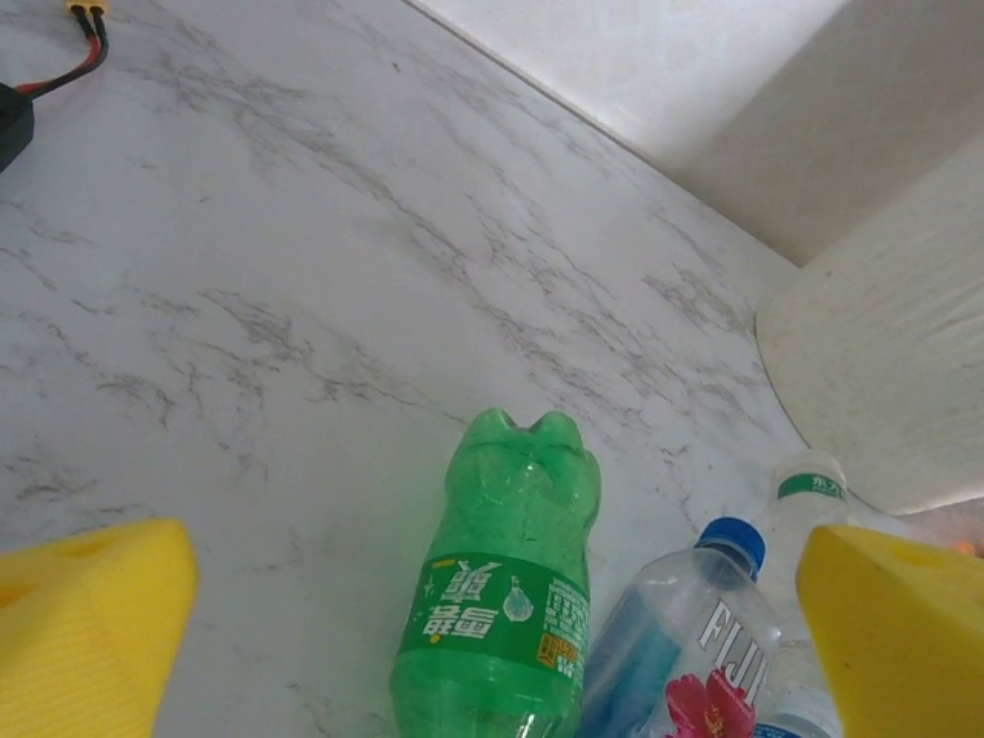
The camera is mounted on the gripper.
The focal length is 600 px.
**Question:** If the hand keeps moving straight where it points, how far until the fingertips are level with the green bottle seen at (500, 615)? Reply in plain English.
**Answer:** The remaining forward travel before the fingers are even with the green bottle seen at (500, 615) is 50 millimeters.

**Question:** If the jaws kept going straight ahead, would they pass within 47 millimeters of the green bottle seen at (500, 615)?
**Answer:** No.

